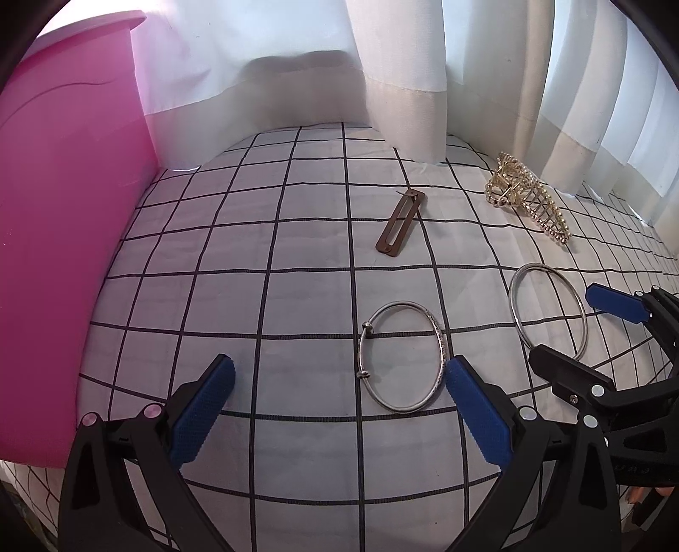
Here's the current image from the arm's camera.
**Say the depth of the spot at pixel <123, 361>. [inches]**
Estimated at 4.3 inches.

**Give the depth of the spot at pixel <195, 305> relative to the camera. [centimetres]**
13.0 centimetres, roughly.

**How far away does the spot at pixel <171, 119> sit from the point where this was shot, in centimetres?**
It's about 16.6 centimetres away.

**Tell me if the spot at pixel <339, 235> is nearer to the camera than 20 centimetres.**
yep

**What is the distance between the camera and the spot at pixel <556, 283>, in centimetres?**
About 13.7 centimetres.

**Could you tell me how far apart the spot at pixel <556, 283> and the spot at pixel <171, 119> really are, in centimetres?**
~34.5 centimetres

